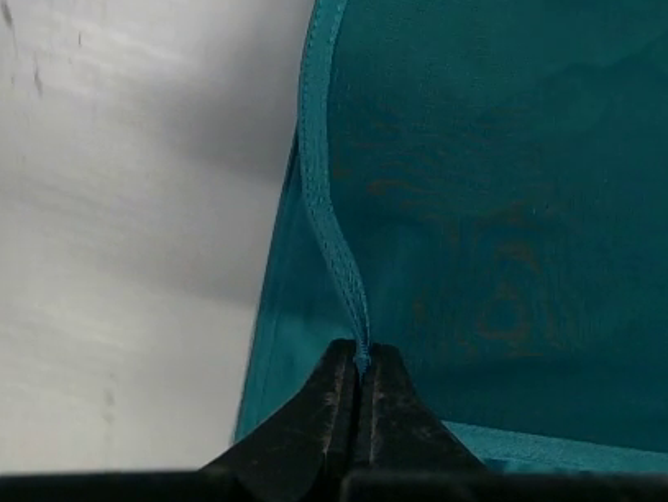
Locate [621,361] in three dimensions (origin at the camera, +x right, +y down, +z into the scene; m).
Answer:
(0.109, 0.042, 0.232)

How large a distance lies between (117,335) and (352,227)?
3.54 inches

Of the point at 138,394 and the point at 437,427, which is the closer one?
the point at 437,427

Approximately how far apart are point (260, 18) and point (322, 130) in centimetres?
4.3

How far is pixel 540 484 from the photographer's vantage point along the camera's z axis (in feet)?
0.107

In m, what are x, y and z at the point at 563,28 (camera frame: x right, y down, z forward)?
(0.076, -0.074, 0.210)

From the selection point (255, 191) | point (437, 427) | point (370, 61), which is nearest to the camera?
point (437, 427)

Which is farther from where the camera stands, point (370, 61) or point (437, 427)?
point (370, 61)

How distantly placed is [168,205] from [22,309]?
0.190ft

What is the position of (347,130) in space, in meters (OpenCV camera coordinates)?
(0.004, -0.037, 0.202)

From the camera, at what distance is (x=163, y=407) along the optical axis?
0.762 ft

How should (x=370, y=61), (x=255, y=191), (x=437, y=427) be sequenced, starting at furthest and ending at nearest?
(x=255, y=191) > (x=370, y=61) > (x=437, y=427)

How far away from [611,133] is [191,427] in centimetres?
18.3

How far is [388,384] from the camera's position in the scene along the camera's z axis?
0.361 feet

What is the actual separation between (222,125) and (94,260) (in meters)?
0.061

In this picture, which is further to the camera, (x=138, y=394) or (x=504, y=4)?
(x=138, y=394)

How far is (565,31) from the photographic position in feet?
0.691

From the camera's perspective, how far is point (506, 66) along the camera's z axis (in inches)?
8.20

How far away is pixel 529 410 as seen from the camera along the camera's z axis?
0.223m

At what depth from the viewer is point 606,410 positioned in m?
0.234

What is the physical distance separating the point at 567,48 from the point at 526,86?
0.019 meters

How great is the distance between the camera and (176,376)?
0.231 meters

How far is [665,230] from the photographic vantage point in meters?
0.228
